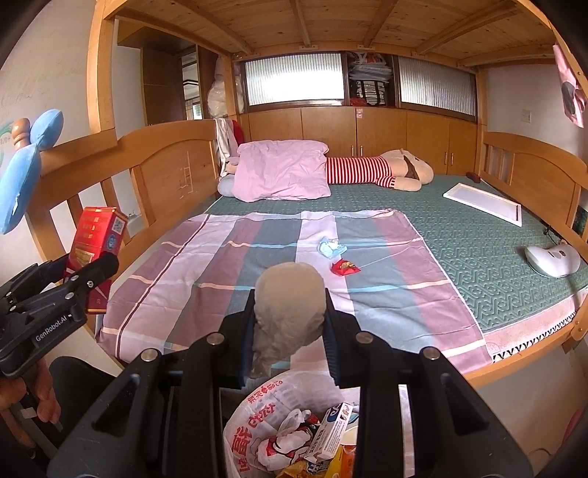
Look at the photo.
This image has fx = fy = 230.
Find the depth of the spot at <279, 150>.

1220 mm

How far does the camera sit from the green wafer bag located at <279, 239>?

not visible

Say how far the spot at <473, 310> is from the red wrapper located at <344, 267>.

362 mm

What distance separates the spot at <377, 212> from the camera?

877 mm

